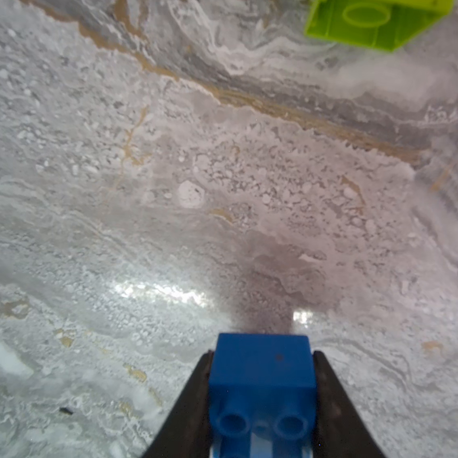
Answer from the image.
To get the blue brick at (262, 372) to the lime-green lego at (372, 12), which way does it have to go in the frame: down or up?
up
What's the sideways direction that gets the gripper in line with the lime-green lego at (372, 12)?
right
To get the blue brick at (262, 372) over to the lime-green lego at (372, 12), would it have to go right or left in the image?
right
